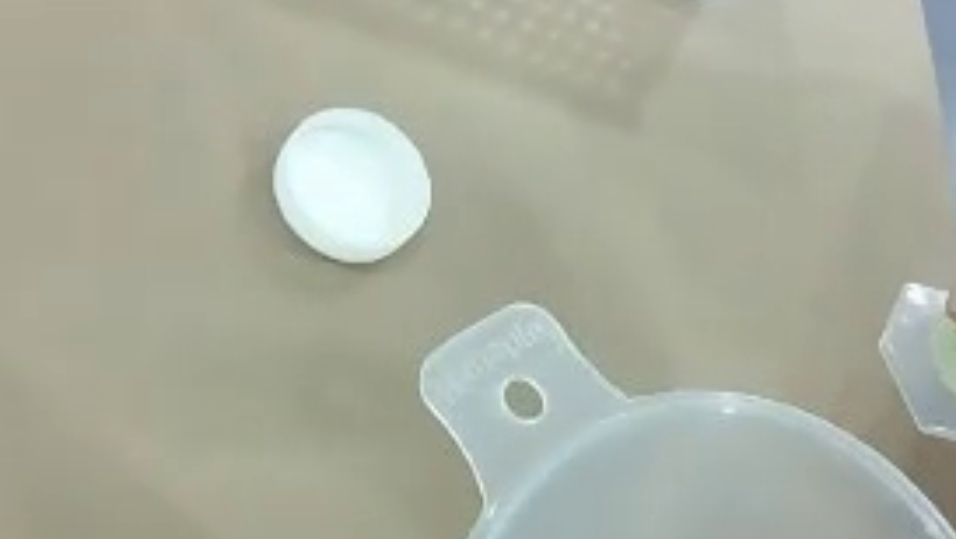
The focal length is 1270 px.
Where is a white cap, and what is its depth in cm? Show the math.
Position in the image: (348, 169)
Edges: (296, 130), (405, 239)
Apparent size = sqrt((405 - 296)^2 + (239 - 130)^2) = 154 px
Actual size ≈ 5.2 cm
Depth = focal length * actual size / apparent size = 1270 * 5.2 / 154 = 42.9 cm
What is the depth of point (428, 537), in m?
0.395
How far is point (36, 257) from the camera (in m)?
0.366
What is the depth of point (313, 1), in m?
0.454
